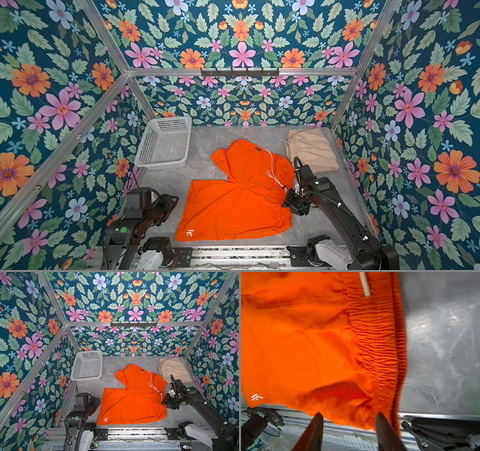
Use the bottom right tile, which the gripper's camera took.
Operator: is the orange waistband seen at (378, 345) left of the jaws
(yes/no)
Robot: No
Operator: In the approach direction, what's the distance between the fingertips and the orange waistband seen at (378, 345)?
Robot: 2.4in
